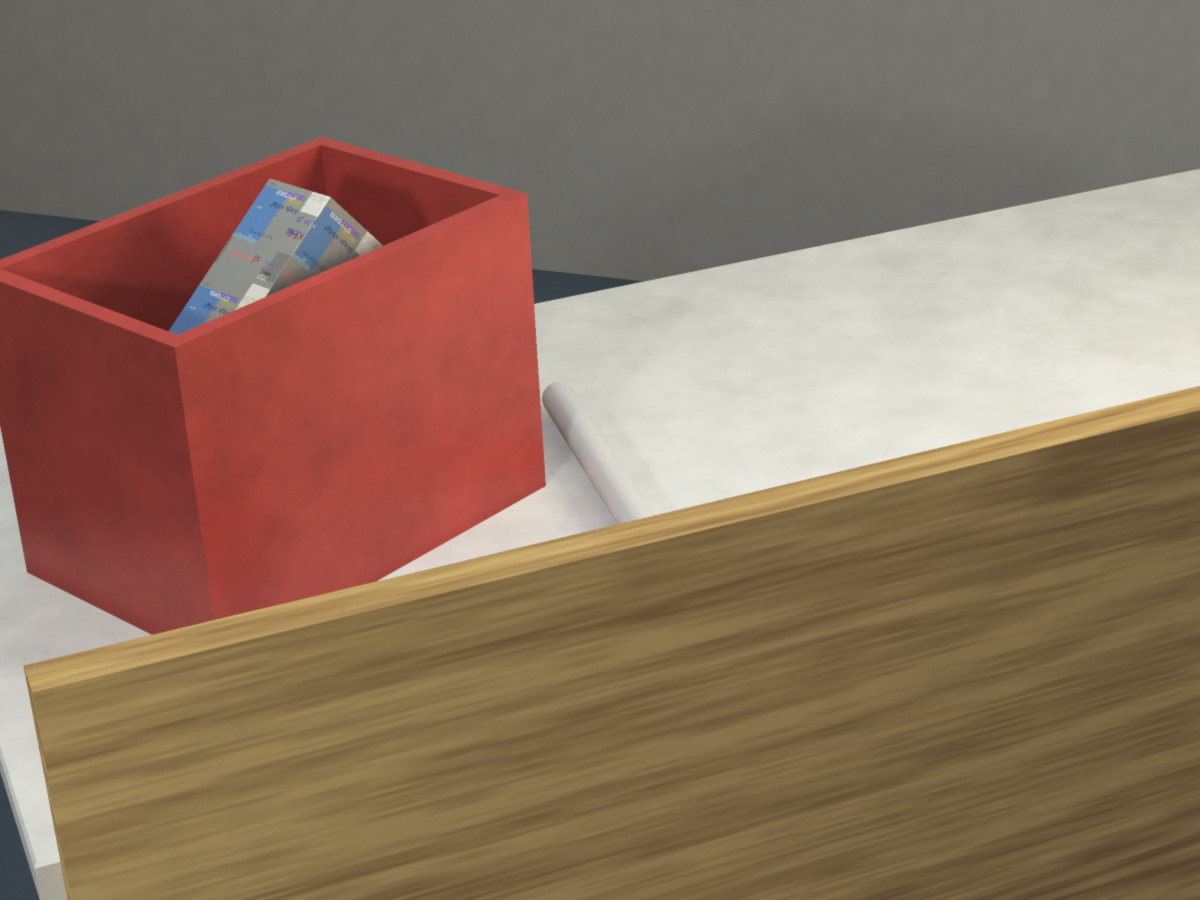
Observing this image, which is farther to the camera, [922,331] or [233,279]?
[922,331]

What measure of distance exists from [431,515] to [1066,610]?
0.630 metres

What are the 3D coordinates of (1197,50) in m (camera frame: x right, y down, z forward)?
(0.949, -0.635, 3.700)

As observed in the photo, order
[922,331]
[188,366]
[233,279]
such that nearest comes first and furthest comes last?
[188,366] < [233,279] < [922,331]

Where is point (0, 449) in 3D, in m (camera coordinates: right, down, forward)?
(-0.447, 0.000, 1.737)

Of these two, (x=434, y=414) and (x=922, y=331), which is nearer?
(x=434, y=414)

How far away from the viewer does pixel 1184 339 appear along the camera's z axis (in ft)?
5.945

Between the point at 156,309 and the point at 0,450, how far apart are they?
0.778 ft

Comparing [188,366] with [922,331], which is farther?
[922,331]

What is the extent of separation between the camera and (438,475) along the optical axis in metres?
1.554

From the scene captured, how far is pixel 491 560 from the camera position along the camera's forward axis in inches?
35.86

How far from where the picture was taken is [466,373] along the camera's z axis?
1548 mm

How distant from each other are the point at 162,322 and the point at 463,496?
0.236 meters

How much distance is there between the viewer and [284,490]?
144.8cm

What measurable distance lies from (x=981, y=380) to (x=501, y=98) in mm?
2554

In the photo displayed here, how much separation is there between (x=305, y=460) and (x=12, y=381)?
200 millimetres

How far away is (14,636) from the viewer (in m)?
1.495

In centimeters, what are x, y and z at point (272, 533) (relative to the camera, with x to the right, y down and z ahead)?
(-20.4, 5.2, 145.0)

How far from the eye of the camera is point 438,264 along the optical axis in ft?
4.916

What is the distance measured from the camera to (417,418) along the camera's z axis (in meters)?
1.523

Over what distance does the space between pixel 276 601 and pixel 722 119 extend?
106.70 inches

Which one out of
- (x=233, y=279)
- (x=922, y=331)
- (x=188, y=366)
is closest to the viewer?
(x=188, y=366)

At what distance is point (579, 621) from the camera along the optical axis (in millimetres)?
920
